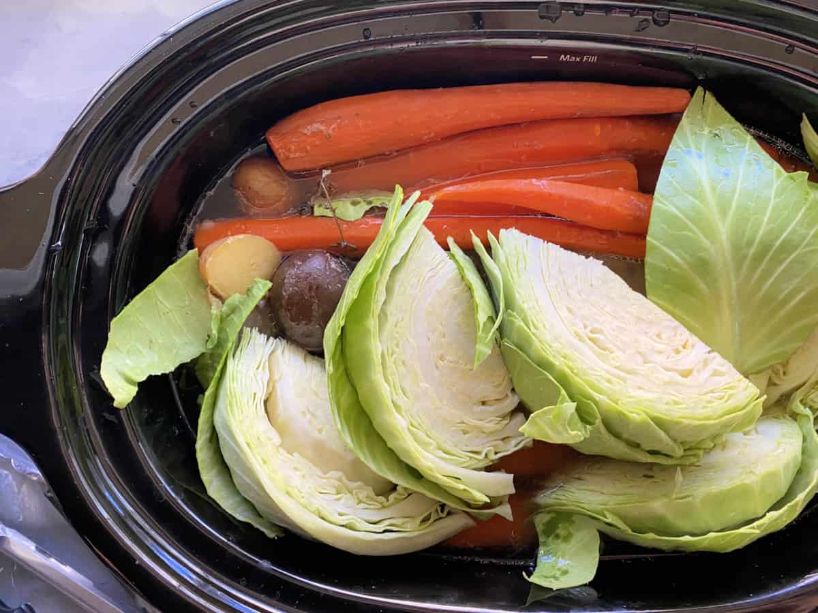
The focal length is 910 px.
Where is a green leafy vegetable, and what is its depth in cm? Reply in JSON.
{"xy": [420, 372], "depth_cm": 33.1}
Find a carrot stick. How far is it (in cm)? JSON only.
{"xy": [438, 225], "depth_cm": 38.9}
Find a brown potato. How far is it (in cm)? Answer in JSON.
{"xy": [307, 295], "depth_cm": 35.8}
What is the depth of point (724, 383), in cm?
32.8
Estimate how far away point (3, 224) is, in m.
0.328
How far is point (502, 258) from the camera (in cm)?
33.7
